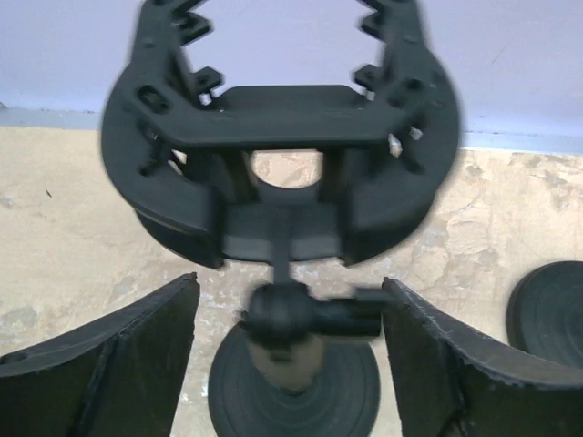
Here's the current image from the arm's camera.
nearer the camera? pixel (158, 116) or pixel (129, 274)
pixel (158, 116)
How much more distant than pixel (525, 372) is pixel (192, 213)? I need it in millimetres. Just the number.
36
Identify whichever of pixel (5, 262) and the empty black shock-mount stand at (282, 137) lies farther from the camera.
pixel (5, 262)
